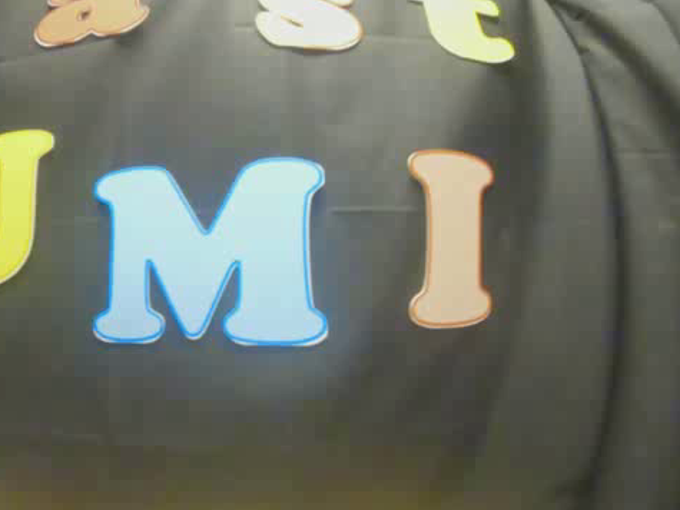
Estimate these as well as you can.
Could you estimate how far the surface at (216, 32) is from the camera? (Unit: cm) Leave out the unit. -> 69.7
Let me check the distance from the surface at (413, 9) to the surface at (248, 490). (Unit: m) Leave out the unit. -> 1.072
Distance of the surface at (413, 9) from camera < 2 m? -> Yep
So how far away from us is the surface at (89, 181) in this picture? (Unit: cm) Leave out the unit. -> 63.2
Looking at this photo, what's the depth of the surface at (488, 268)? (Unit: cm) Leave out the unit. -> 80.3
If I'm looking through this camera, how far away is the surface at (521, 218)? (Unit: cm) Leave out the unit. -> 83.1
